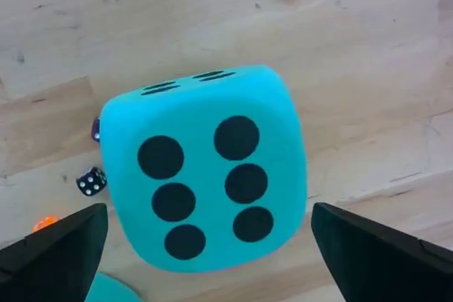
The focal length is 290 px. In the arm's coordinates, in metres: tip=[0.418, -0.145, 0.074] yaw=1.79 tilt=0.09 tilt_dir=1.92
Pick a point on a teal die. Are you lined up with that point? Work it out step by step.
Teal die: pixel (200, 164)
Going straight down, the gripper lands at: (210, 208)
Gap right in the image ≈ -0.004 m
Gap up in the image ≈ 0.018 m
Image right, in the arm's axes = (cos(yaw), sin(yaw)) = (cos(1.79), sin(1.79)) = (-0.217, 0.976)
Image up, in the arm's axes = (-sin(yaw), cos(yaw)) = (-0.976, -0.217)
Move = gap right × image right + gap up × image up = -0.004 × (-0.217, 0.976) + 0.018 × (-0.976, -0.217) = (-0.017, -0.008) m
New position = tip + move = (0.418, -0.145) + (-0.017, -0.008) = (0.401, -0.153) m
Length of the move = √((-0.017)² + (-0.008)²) = 0.019 m
Lined up (within 0.02 m)? 0.019 < 0.02, so yes
